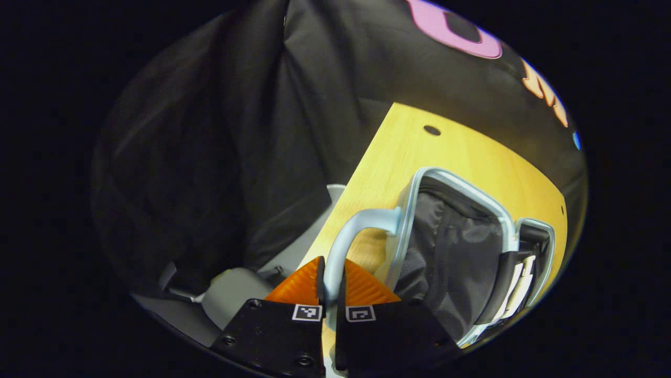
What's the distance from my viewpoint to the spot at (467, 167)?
12.7 inches.
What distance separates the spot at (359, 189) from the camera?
11.7 inches.
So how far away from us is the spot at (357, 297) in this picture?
3.1 inches.
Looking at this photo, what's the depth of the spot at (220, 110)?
12.2 inches.
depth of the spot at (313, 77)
18.7 inches.
